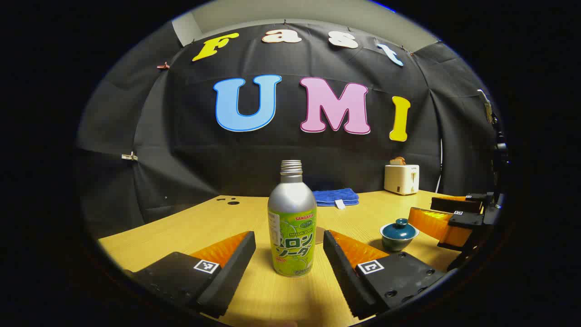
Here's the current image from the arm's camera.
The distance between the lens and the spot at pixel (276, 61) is 54.1 cm.
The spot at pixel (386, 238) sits 17.7 cm from the camera.
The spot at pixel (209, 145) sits 61.6 cm from the camera.
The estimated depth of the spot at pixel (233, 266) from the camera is 6.8 cm.
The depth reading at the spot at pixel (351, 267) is 6.3 cm.
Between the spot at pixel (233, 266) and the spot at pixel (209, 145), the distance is 67.6 cm.
